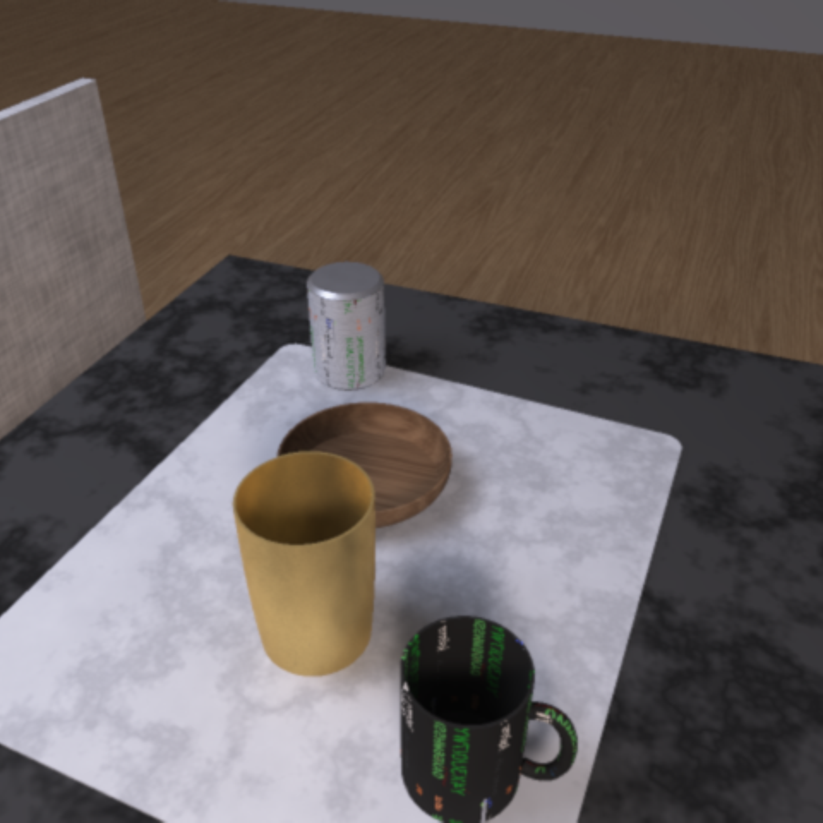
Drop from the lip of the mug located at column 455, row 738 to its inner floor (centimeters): 9.2
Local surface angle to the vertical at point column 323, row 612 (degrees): 2
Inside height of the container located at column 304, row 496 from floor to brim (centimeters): 12.3
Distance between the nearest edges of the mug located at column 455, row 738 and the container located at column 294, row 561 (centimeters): 6.3
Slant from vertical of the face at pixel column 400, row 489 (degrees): 90
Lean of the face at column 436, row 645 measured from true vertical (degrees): 0
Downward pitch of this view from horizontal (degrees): 37
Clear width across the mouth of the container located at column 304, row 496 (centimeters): 8.5
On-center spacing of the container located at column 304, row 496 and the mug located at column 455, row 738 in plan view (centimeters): 14.5
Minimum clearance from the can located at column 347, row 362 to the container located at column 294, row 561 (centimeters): 25.2
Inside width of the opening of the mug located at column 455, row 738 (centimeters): 7.1
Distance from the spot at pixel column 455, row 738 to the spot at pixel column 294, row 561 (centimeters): 13.8
